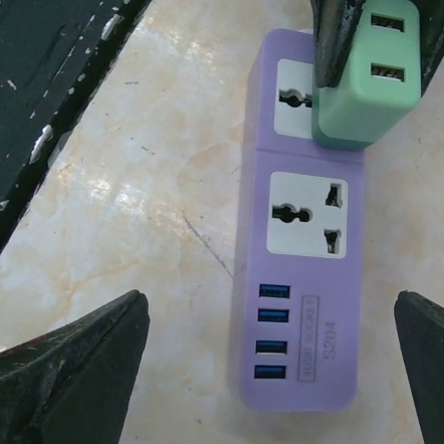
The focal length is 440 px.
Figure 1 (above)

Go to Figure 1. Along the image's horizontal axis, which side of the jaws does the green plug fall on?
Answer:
right
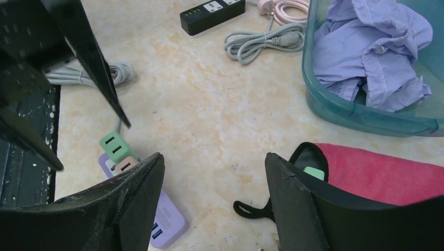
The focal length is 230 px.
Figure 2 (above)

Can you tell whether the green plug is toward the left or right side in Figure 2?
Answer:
left
